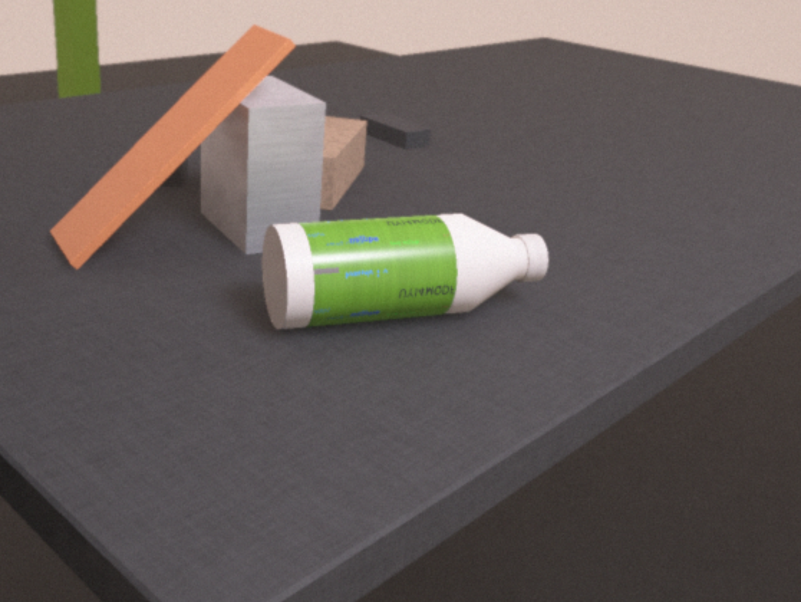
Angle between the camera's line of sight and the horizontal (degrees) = 25
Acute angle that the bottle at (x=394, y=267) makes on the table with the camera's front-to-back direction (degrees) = 66
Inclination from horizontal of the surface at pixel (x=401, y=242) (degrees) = 36
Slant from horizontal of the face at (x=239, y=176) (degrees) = 90
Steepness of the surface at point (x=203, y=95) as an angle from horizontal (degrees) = 43
